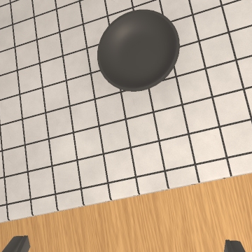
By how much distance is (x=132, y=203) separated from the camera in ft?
3.881

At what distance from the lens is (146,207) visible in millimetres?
1164

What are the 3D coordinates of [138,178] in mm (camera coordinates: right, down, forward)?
(13, 55, 361)

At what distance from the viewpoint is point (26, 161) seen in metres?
0.410

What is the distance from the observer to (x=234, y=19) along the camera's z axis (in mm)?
356

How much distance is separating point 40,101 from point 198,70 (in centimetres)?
19.1

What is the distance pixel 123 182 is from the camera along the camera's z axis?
366 millimetres

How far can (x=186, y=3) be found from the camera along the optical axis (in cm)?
37.8

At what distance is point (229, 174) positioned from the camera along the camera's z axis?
331mm

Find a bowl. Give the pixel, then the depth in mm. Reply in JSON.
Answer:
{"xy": [138, 50], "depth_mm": 383}

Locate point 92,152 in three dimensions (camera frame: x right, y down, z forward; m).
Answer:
(-0.037, 0.029, 0.384)

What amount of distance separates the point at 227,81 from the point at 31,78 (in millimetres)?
236

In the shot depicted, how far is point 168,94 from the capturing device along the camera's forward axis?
14.43 inches
